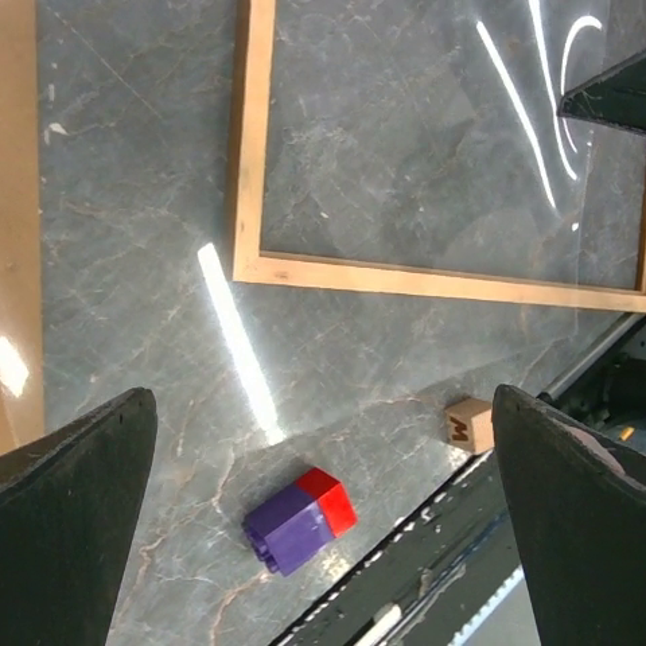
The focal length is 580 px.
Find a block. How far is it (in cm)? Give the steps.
Pixel: (469, 413)
Endpoints: (467, 398), (471, 452)
Apparent size = √((471 - 467)² + (452 - 398)²) = 54 px
Actual size ≈ 4.0 cm
Depth = focal length × actual size / apparent size = 580 × 4.0 / 54 = 43.0 cm
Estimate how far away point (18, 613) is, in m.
0.08
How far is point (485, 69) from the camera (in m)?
0.43
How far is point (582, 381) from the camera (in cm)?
51.2
